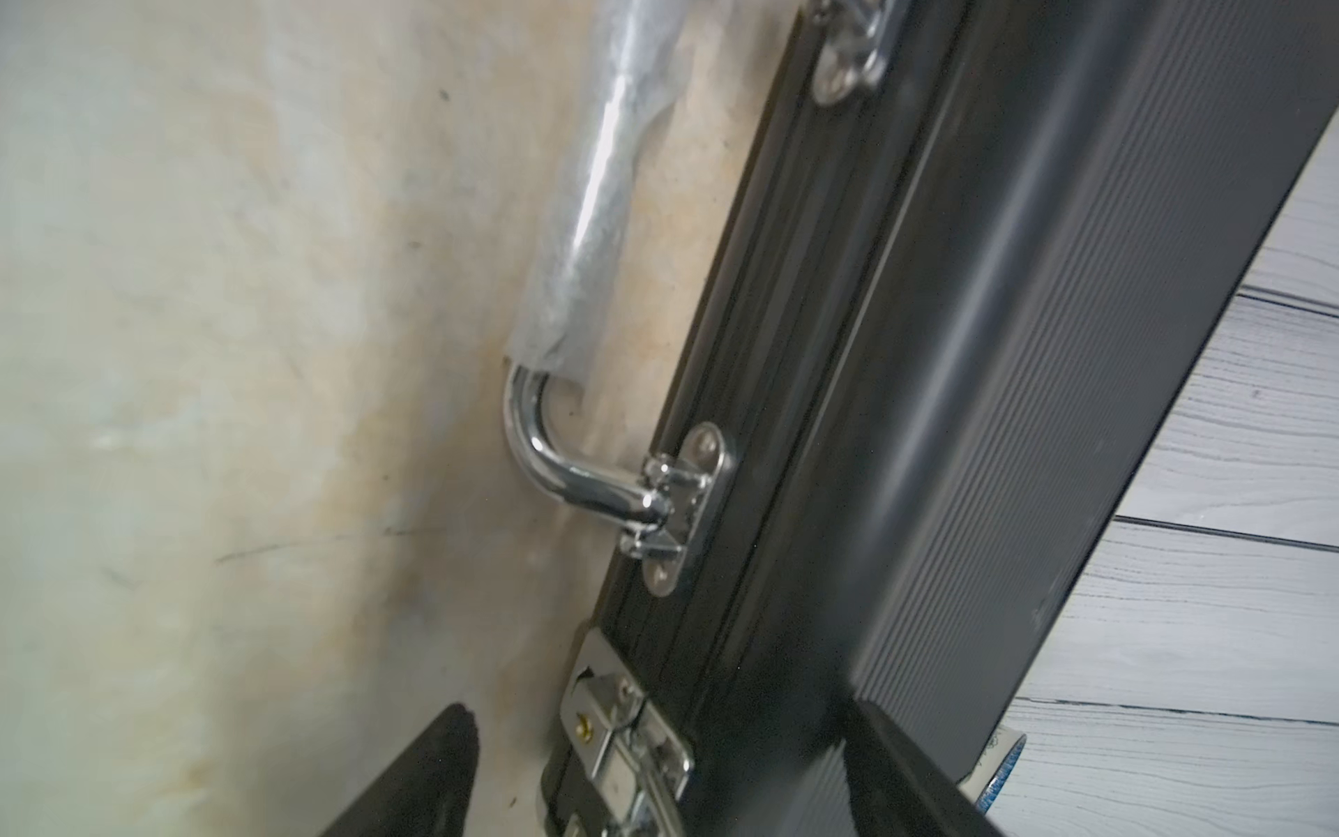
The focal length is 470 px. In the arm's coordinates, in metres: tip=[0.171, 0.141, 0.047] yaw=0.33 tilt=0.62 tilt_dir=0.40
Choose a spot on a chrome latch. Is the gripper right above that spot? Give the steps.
Chrome latch: at (623, 739)
Where the gripper would land: (654, 698)
Offset right in the image ≈ -0.006 m
Offset up in the image ≈ -0.012 m
Image right, in the arm's axes = (cos(yaw), sin(yaw)) = (cos(0.33), sin(0.33)) = (0.946, 0.324)
Image up, in the arm's axes = (-sin(yaw), cos(yaw)) = (-0.324, 0.946)
Move = offset right · image right + offset up · image up = -0.006 · (0.946, 0.324) + (-0.012) · (-0.324, 0.946) = (-0.002, -0.013) m
Goal = tip + move = (0.171, 0.141) + (-0.002, -0.013) = (0.169, 0.128) m
Length of the move = √((-0.002)² + (-0.013)²) = 0.013 m
Lined up (within 0.02 m)? 0.013 < 0.02, so yes
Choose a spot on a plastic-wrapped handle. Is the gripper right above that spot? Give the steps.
Plastic-wrapped handle: at (573, 463)
Where the gripper would land: (654, 698)
Offset right in the image ≈ -0.003 m
Offset up in the image ≈ 0.042 m
Image right, in the arm's axes = (cos(yaw), sin(yaw)) = (cos(0.33), sin(0.33)) = (0.946, 0.324)
Image up, in the arm's axes = (-sin(yaw), cos(yaw)) = (-0.324, 0.946)
Move = offset right · image right + offset up · image up = -0.003 · (0.946, 0.324) + 0.042 · (-0.324, 0.946) = (-0.016, 0.039) m
Goal = tip + move = (0.171, 0.141) + (-0.016, 0.039) = (0.155, 0.180) m
Length of the move = √((-0.016)² + 0.039²) = 0.042 m
Lined up (within 0.02 m)? 0.042 ≥ 0.02, so no
